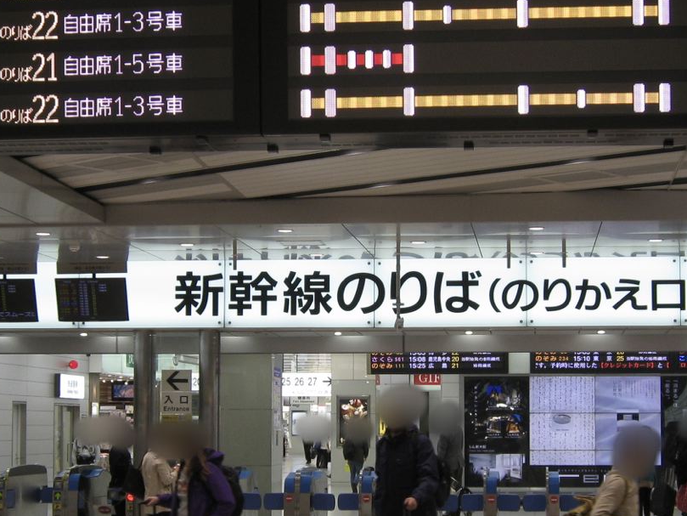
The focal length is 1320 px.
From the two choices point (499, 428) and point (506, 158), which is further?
point (499, 428)

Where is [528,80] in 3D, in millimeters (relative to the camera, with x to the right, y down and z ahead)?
(696, -666, 4981)

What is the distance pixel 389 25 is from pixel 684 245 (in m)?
9.84

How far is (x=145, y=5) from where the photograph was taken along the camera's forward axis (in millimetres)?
5099

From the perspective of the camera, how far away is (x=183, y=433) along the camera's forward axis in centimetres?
823

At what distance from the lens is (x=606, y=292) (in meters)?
15.2

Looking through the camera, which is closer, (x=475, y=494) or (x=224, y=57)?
(x=224, y=57)

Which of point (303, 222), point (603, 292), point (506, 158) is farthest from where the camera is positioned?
point (603, 292)

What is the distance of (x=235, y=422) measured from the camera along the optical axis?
1946cm

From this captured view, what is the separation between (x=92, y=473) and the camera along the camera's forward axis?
17.2m

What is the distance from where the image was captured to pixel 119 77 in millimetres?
5058

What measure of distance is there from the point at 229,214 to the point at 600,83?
7307 mm

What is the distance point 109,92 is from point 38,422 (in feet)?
70.4

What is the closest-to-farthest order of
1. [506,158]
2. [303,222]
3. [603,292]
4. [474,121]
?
1. [474,121]
2. [506,158]
3. [303,222]
4. [603,292]

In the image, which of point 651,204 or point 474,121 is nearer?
point 474,121

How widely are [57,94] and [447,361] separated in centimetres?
1210

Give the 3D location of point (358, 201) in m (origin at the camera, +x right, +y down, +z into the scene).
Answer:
(0.14, -0.50, 11.74)

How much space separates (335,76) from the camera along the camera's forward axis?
506 centimetres

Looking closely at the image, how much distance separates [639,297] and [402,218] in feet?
15.1

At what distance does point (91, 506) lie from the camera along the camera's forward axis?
56.7ft

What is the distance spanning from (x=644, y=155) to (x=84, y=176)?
14.3 feet

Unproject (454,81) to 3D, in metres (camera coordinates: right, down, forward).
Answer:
(0.42, -0.67, 5.00)

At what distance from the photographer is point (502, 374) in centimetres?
1717
